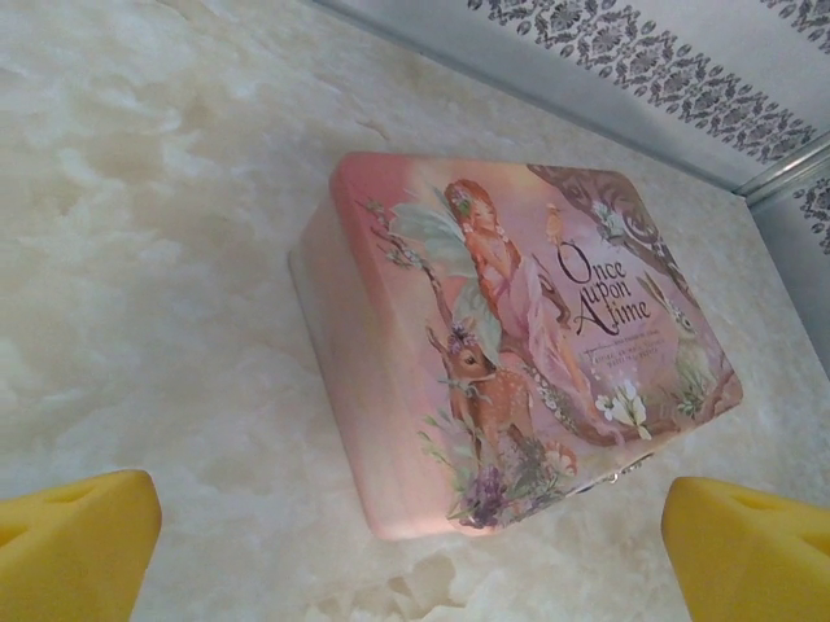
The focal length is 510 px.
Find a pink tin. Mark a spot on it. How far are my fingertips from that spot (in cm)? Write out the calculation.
Where the fingertips would meet: pixel (410, 501), depth ≈ 9.4 cm
Pink tin: pixel (514, 340), depth ≈ 24.1 cm
Ahead = object depth − fingertip depth = 24.1 − 9.4 = 14.7 cm
Right of the fingertips ≈ 5.0 cm
Down from the fingertips ≈ -2.3 cm
Distance = √(ahead² + right² + down²) = √(14.7² + 5.0² + (-2.3)²) = 15.7 cm
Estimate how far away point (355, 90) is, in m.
0.40
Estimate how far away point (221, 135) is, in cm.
31.4
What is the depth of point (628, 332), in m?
0.29
